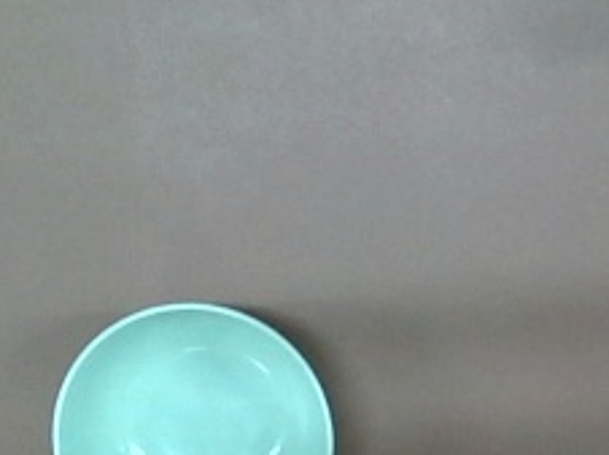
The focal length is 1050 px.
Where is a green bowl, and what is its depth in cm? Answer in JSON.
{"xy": [192, 426], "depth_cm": 54.9}
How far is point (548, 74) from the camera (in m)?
0.524
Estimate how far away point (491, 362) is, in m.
0.546
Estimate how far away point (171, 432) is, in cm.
54.9
